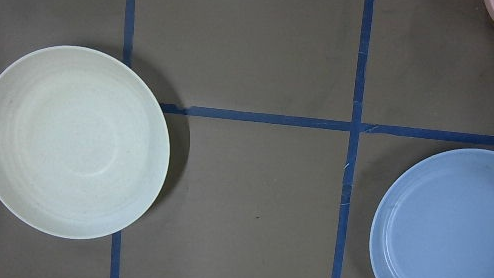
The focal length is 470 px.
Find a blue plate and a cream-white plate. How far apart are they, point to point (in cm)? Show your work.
Blue plate: at (467, 229), depth ~ 50.9 cm
Cream-white plate: at (73, 144), depth ~ 50.0 cm
Difference in the image plane ~ 43.7 cm
Depth difference = 50.9 - 50.0 = 0.9 cm
Straight-line distance = sqrt(difference in the image plane**2 + depth difference**2) = sqrt(43.7**2 + 0.9**2) = 43.7 cm
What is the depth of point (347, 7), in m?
0.480
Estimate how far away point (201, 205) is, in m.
0.512
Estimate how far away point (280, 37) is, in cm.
48.6
